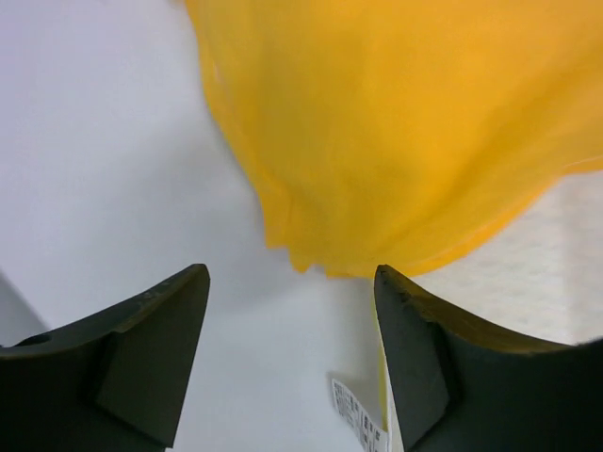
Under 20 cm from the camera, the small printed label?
No.

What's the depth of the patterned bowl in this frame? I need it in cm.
Not in the image.

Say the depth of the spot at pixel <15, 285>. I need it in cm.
35.2 cm.

